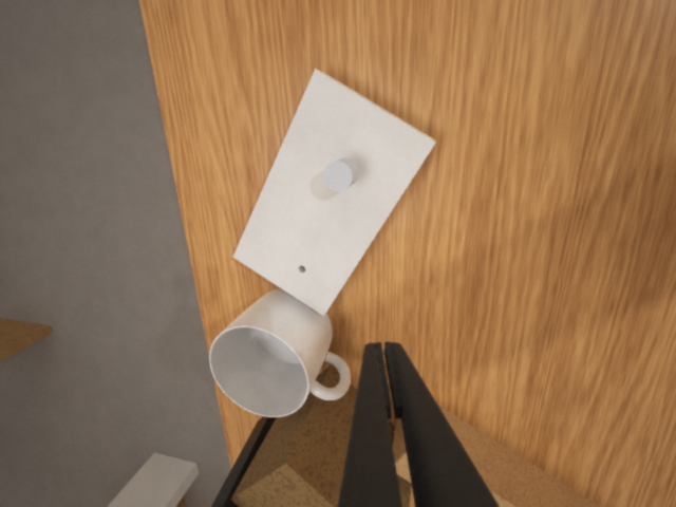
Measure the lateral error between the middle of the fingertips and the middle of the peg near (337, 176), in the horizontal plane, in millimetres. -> 62
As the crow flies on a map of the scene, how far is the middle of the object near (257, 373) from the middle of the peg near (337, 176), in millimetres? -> 174
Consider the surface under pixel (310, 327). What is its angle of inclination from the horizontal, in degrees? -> 88
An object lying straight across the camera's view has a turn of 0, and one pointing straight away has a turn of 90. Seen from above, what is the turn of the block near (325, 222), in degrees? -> 61
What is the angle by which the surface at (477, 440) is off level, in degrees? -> 90
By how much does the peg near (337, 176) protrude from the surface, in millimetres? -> 25
